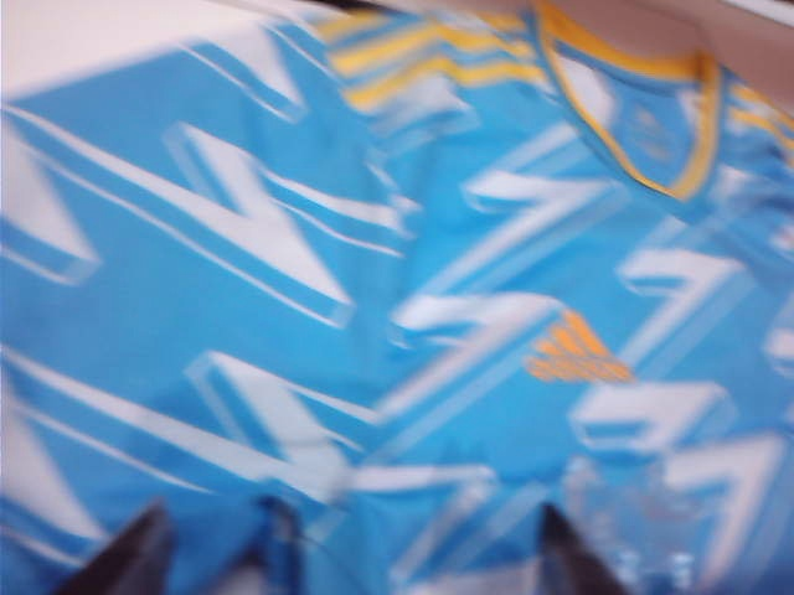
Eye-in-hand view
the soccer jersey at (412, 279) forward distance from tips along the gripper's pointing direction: 0.155 m.
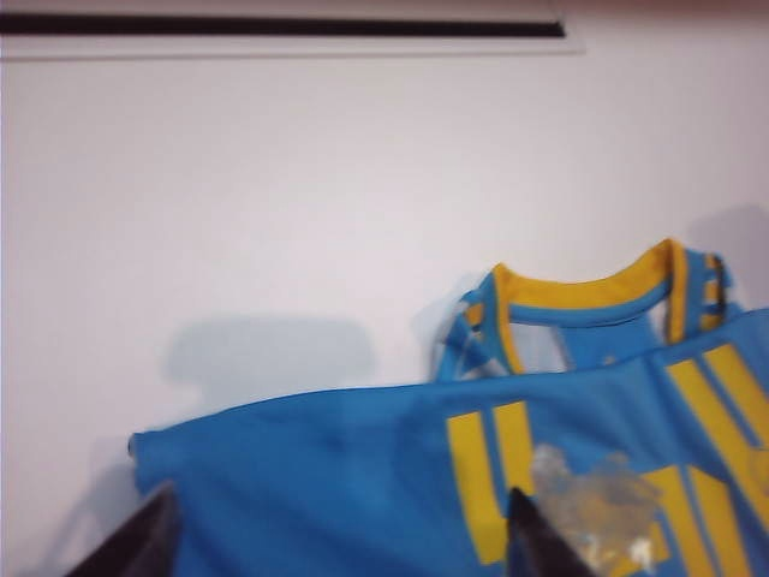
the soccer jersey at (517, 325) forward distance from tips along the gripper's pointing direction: 0.176 m.
